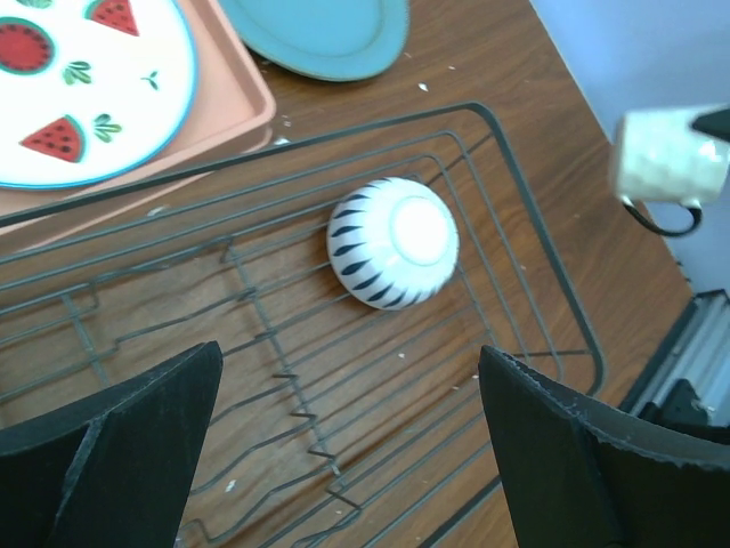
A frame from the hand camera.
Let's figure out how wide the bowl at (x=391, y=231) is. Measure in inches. About 4 in across.
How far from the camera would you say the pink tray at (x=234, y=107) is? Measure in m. Around 0.36 m.
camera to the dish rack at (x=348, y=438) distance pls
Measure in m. About 0.36 m.
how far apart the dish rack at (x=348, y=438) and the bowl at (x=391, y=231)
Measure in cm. They're about 17 cm apart.
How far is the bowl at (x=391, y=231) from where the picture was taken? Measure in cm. I'd say 33 cm.
